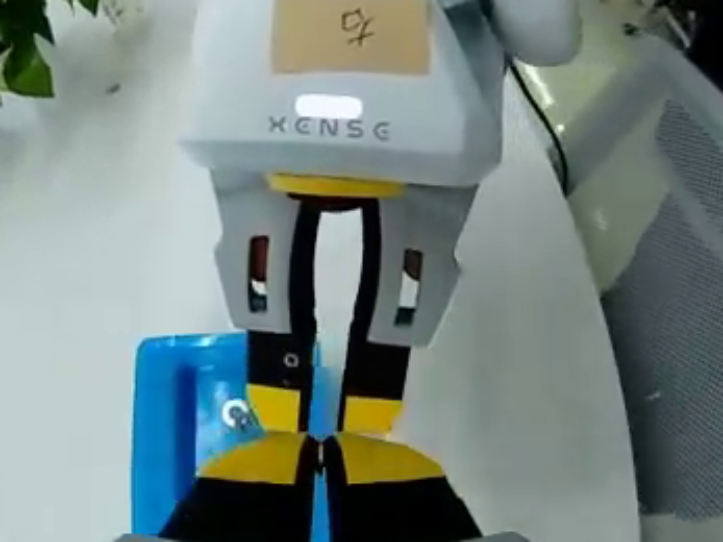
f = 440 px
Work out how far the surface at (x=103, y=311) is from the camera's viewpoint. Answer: 333 millimeters or so.
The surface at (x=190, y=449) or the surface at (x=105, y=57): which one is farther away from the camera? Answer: Looks like the surface at (x=105, y=57).
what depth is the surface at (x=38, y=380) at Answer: Roughly 303 millimeters.
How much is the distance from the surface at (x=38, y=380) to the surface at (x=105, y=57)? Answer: Estimated: 471 millimeters.
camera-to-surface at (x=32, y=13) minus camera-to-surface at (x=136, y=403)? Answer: About 72 millimeters.
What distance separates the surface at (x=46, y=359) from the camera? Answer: Roughly 312 millimeters from the viewpoint.
